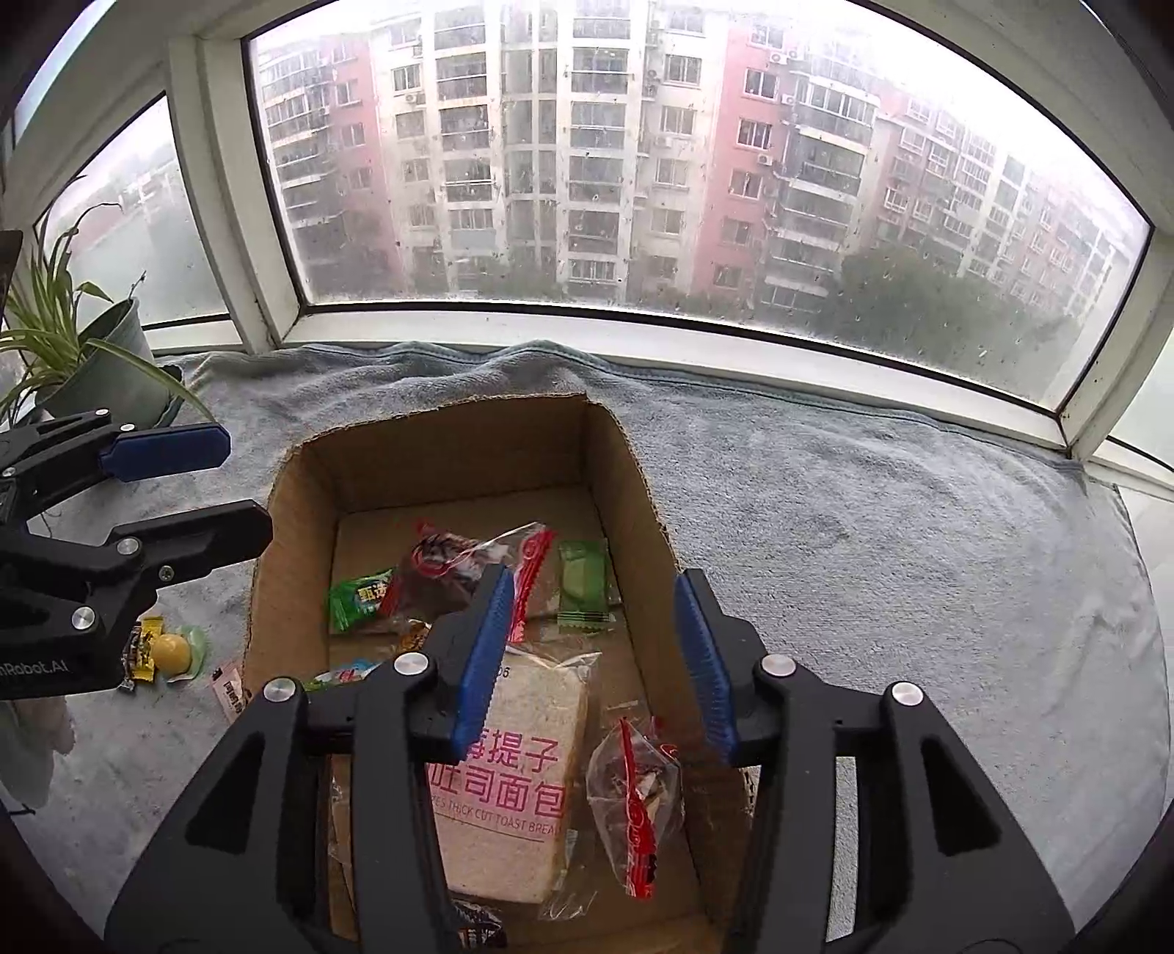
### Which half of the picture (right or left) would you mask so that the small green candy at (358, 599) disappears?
Left.

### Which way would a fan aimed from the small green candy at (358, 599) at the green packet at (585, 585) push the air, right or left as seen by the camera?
Right.

